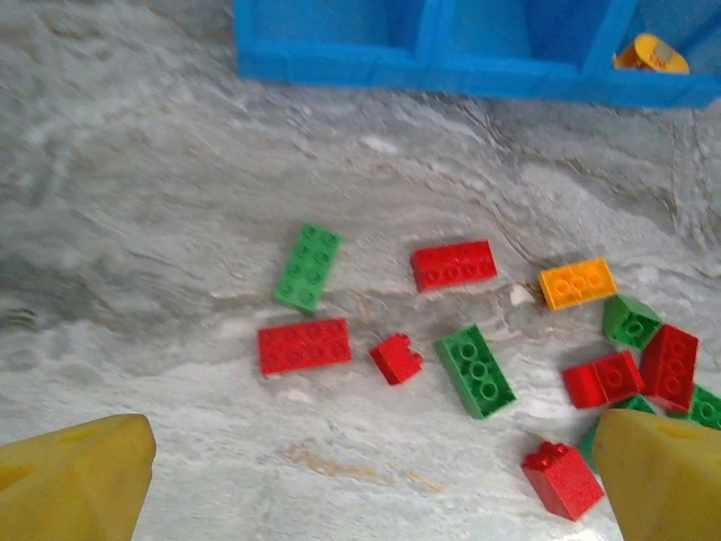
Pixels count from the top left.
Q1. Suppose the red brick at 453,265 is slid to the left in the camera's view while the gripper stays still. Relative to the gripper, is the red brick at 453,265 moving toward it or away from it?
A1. toward it

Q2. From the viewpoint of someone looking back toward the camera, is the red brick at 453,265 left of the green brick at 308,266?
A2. yes

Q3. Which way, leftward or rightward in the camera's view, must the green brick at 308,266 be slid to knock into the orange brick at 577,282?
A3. rightward

